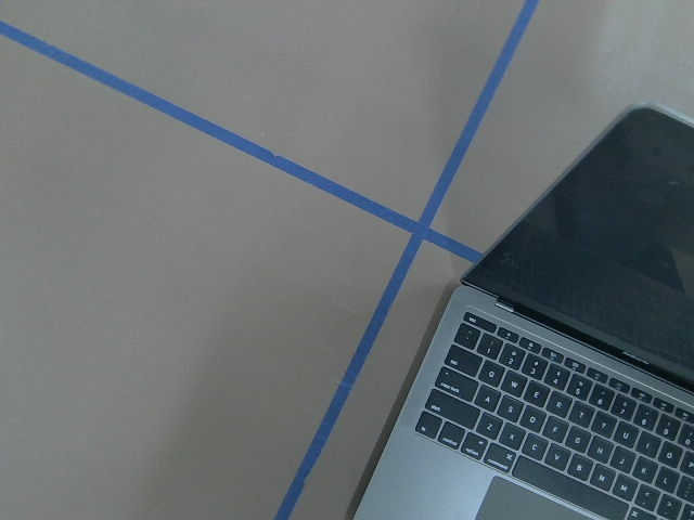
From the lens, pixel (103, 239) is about forty-one centimetres away.
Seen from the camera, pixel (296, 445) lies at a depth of forty centimetres.
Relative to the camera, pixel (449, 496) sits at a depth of thirty-nine centimetres.
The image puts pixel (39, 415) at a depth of forty centimetres.
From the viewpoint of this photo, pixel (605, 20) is forty-two centimetres away.
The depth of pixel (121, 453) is thirty-nine centimetres.
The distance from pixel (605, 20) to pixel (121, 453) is fifty-three centimetres.
